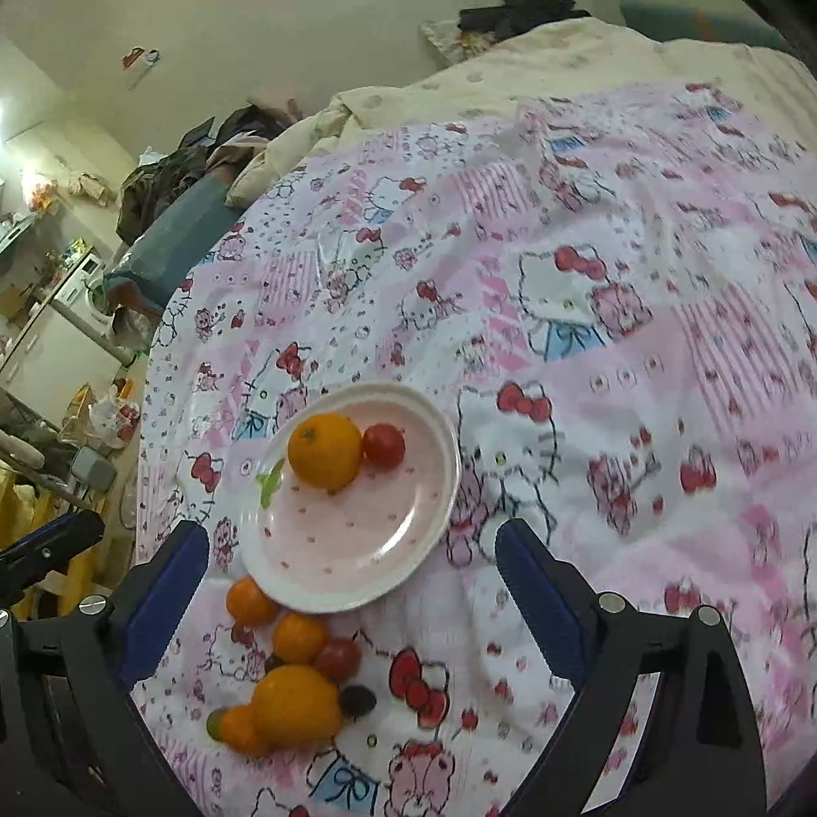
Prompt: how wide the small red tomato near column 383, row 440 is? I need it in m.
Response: 0.033

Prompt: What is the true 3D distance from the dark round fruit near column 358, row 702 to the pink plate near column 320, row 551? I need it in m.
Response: 0.127

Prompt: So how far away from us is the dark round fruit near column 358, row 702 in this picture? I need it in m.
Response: 0.204

